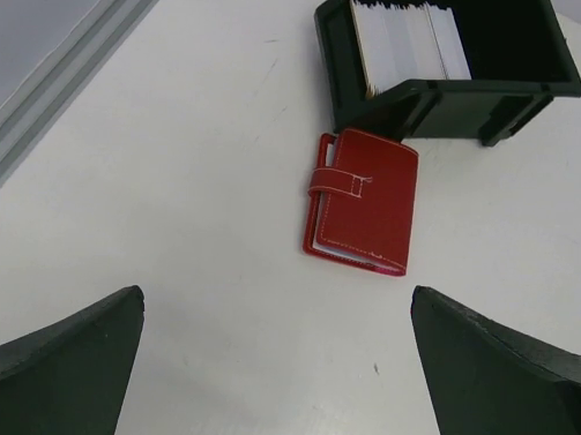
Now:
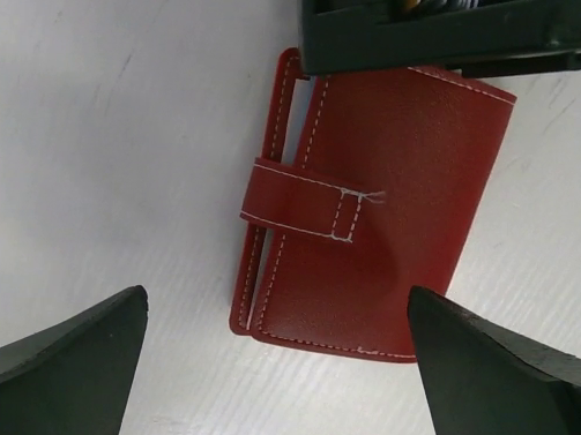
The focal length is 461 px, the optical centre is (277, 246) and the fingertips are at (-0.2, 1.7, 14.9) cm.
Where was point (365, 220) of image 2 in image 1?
[365, 189]
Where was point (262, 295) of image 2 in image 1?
[321, 222]
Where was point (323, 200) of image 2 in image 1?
[346, 179]
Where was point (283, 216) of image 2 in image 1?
[329, 184]
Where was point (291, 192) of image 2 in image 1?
[332, 175]
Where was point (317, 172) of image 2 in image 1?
[342, 168]
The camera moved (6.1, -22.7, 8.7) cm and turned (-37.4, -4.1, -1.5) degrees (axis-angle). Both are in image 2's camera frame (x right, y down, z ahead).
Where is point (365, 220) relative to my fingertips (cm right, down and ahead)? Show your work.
Same point in image 1: (365, 189)
Lens distortion: small
With the camera's turn undone = (365, 189) rotated by (37.4, 4.1, 1.5) degrees = (450, -208)
Shift in y = -208 − 220 = -428 px
Pixels from centre = -208 − 246 = -454 px
Depth = (focal length × move down − pixels from centre × move ahead) ÷ shift = (461 × (-22.7) − (-454) × 8.7) ÷ (-428) = (-10464.7 − (-3949.8)) ÷ (-428) = -6514.9 ÷ (-428) = 15.2 cm
Right of the camera = (x − centre x) × depth ÷ focal length = (365 − 277) × 15.2 ÷ 461 = 2.9 cm
Down from the camera = (y − centre y) × depth ÷ focal length = (220 − 246) × 15.2 ÷ 461 = -0.9 cm
From the fingertips = (right, down, depth) − fingertips = (2.9, -0.9, 15.2) − (-0.2, 1.7, 14.9) = (3.1, -2.6, 0.3) cm
If I closed now, would that point be between the fingertips? no
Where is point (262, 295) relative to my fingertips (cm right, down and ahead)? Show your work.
Same point in image 1: (321, 222)
Lens distortion: small
With the camera's turn undone = (321, 222) rotated by (37.4, 4.1, 1.5) degrees = (381, -147)
Shift in y = -147 − 295 = -442 px
Pixels from centre = -147 − 246 = -393 px
Depth = (focal length × move down − pixels from centre × move ahead) ÷ shift = (461 × (-22.7) − (-393) × 8.7) ÷ (-442) = (-10464.7 − (-3419.1)) ÷ (-442) = -7045.6 ÷ (-442) = 15.9 cm
Right of the camera = (x − centre x) × depth ÷ focal length = (262 − 277) × 15.9 ÷ 461 = -0.5 cm
Down from the camera = (y − centre y) × depth ÷ focal length = (295 − 246) × 15.9 ÷ 461 = 1.7 cm
From the fingertips = (right, down, depth) − fingertips = (-0.5, 1.7, 15.9) − (-0.2, 1.7, 14.9) = (-0.3, 0.0, 1.0) cm
If I closed now, would that point be between the fingertips? maybe
